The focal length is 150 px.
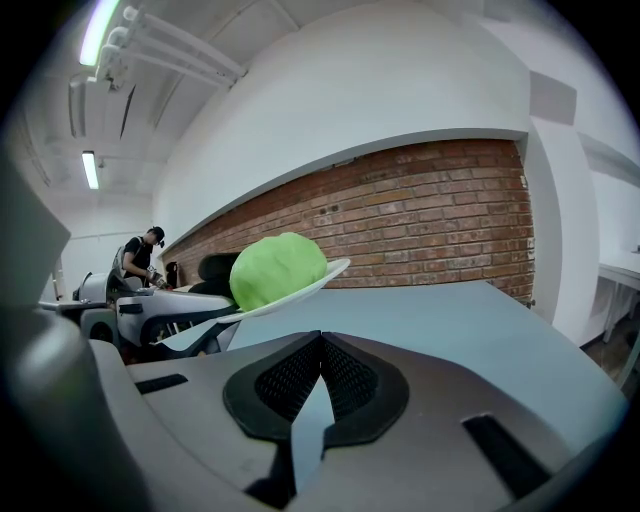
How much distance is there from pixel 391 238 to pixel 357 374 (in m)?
0.694

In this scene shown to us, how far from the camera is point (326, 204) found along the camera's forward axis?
0.788 metres

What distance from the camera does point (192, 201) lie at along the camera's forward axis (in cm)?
124.1

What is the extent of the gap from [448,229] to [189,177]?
229.2 centimetres

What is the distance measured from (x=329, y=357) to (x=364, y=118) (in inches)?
32.42

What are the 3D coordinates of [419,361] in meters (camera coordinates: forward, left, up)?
(0.060, -0.051, -0.054)

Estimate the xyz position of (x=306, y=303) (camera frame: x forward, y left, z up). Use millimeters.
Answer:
(677, 70, -219)

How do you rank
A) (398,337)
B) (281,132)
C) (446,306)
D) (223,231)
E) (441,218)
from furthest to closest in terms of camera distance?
(223,231), (281,132), (441,218), (446,306), (398,337)

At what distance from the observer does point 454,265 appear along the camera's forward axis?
55.5 cm

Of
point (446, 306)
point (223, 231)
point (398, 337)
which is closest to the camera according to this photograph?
point (398, 337)

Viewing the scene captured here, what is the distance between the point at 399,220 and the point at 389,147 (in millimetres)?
343

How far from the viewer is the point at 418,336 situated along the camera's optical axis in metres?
0.311

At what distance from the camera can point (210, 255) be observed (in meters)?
0.665

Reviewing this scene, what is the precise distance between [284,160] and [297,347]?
0.870 metres

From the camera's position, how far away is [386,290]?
665 millimetres

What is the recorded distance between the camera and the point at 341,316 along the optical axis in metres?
0.502

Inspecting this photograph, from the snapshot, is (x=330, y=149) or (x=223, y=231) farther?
(x=223, y=231)

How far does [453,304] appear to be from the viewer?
1.301ft

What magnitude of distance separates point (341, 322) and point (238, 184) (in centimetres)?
103.4

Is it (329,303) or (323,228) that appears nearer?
(329,303)

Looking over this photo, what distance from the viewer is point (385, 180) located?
2.117 ft

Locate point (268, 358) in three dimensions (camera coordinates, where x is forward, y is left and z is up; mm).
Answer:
(67, 28, -53)

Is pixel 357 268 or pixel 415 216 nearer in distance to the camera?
pixel 415 216
